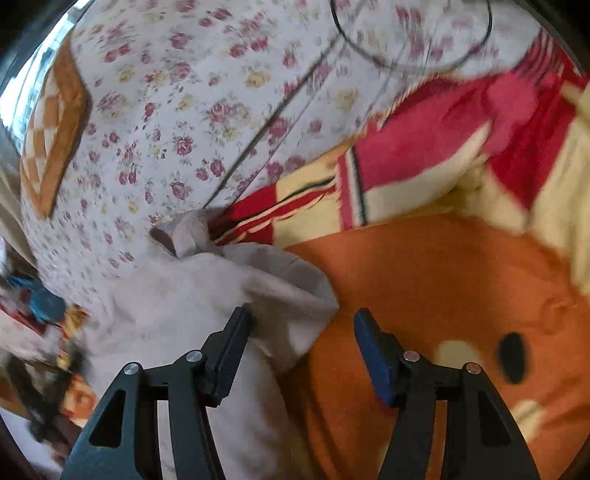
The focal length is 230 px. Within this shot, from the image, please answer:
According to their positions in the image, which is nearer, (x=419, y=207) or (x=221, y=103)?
(x=419, y=207)

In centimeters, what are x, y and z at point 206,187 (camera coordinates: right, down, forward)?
(-11.5, -8.1, 25.9)

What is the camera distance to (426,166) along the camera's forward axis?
5.75 inches

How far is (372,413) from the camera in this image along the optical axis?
104mm

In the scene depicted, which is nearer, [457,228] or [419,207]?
[457,228]

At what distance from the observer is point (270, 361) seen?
132 millimetres

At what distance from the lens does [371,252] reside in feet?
0.53

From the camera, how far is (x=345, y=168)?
7.70 inches

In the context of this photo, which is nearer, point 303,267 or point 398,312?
point 398,312

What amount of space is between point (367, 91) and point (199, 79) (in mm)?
201

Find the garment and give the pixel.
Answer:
(207, 314)

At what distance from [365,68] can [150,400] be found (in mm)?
302

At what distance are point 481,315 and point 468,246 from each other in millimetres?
48

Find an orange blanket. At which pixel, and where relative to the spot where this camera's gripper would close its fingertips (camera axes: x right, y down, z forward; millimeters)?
(443, 281), offset (91, -18, -6)

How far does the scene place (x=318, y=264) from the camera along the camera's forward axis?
0.18 metres

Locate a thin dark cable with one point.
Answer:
(280, 107)

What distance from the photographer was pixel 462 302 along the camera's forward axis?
0.362ft

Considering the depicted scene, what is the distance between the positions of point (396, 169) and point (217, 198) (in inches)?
8.27

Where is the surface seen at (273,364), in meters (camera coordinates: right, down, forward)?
(-0.016, 0.072, 0.133)

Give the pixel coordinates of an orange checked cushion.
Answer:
[55, 129]

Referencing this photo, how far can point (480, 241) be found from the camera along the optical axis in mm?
119
